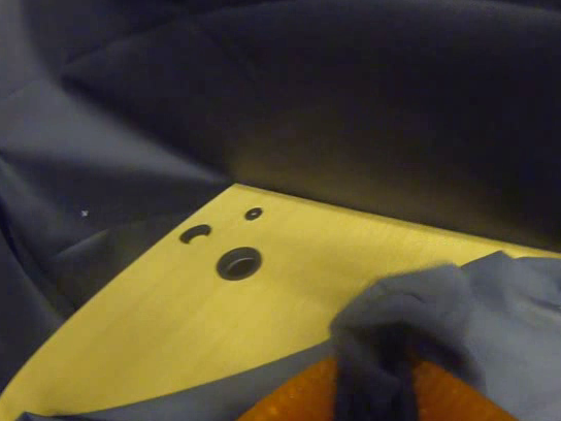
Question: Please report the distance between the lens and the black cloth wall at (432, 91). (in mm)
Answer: The camera sees the black cloth wall at (432, 91) at a depth of 187 millimetres.

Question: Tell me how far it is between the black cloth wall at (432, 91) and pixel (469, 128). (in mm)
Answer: distance from the black cloth wall at (432, 91) to pixel (469, 128) is roughly 40 millimetres

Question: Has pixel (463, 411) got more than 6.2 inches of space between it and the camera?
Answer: No

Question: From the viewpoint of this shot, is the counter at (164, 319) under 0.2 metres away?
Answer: No

